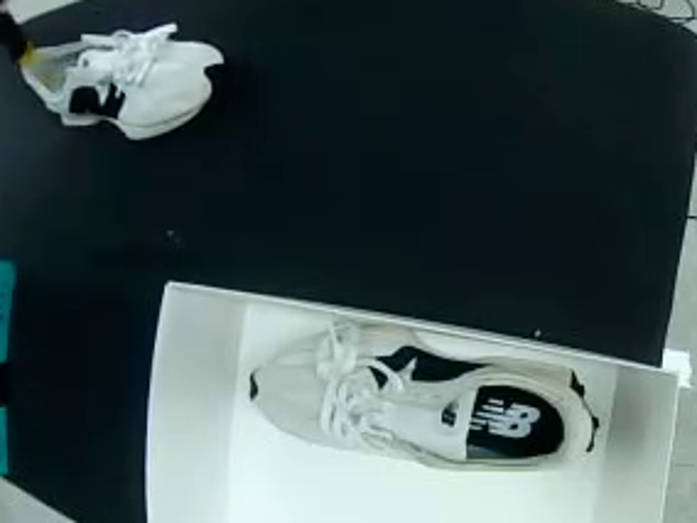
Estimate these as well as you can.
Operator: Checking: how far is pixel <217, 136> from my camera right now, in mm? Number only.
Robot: 557
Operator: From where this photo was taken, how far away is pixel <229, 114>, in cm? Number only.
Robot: 55.8
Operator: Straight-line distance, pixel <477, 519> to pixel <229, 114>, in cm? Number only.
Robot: 49.2
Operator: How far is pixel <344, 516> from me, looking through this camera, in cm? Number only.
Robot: 45.4
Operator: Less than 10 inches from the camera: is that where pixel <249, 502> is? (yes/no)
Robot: No
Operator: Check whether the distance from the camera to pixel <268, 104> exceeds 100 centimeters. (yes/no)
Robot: No
